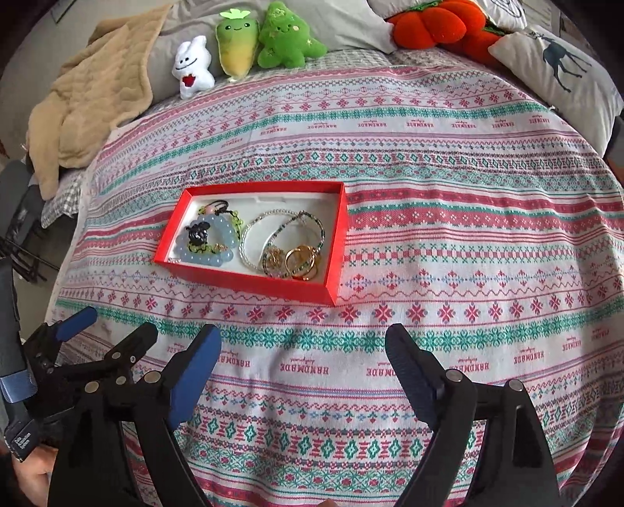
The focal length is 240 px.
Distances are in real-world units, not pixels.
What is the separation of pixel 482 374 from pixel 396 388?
0.083 metres

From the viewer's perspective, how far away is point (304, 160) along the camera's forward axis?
286 millimetres

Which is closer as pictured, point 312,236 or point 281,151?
point 312,236

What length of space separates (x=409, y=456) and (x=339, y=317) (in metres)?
0.142

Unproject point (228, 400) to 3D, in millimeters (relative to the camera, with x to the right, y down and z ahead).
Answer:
(-74, 130, 194)

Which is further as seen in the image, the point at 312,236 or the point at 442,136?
the point at 442,136

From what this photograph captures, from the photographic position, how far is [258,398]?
7.60 inches

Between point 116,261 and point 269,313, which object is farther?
point 116,261

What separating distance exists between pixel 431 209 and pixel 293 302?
0.563 feet

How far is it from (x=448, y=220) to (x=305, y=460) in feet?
0.863

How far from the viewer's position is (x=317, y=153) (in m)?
0.289

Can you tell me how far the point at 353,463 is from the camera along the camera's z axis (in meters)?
0.140

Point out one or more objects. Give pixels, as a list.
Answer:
- tan quilted blanket (93, 97)
- orange pumpkin plush (433, 23)
- white plush toy (193, 66)

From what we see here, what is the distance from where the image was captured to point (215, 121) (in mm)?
368

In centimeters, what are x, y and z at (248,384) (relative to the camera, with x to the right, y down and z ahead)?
(-5.4, 11.3, 20.2)

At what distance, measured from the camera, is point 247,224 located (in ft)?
0.761

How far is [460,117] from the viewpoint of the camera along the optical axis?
0.858 feet

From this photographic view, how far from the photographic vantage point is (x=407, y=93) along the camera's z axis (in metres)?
0.295
